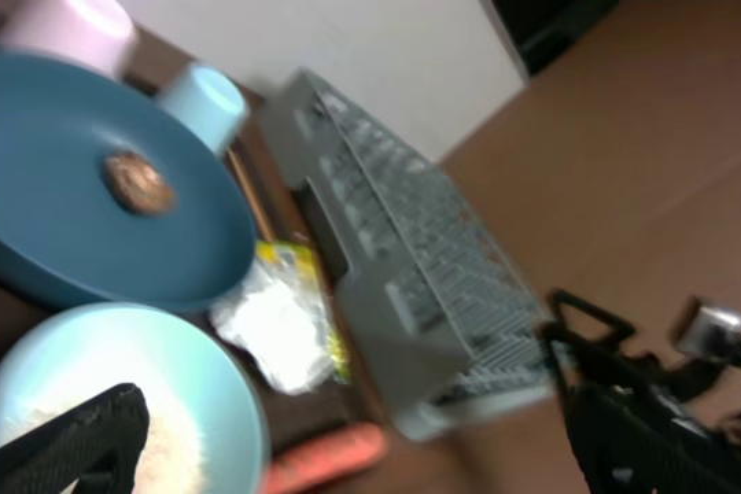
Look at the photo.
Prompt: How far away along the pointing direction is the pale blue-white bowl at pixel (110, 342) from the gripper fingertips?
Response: 10.3 centimeters

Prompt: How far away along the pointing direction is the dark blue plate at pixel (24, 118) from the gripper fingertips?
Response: 22.2 centimeters

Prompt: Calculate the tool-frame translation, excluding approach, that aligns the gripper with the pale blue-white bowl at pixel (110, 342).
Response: 12.0 centimeters left; 6.4 centimeters down

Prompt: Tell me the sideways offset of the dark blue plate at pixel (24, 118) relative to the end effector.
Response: 21.7 centimeters left

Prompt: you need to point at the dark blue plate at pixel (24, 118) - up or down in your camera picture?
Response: Up

